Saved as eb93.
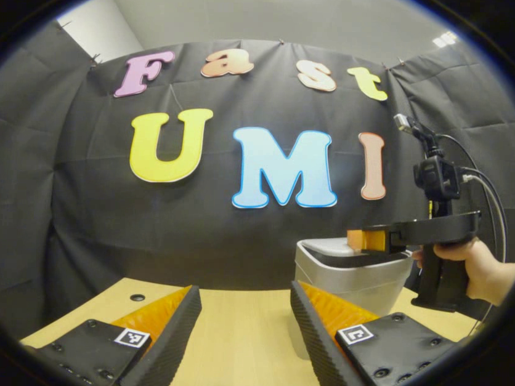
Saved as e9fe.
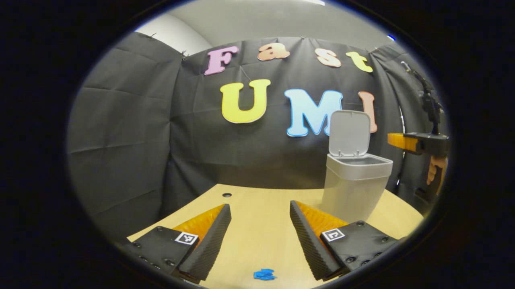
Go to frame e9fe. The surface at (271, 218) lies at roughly 34 cm from the camera.
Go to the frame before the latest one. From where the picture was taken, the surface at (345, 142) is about 79 cm away.
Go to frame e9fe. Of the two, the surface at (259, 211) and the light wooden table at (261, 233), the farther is the surface at (259, 211).
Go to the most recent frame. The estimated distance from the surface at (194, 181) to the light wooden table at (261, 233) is 67 cm.
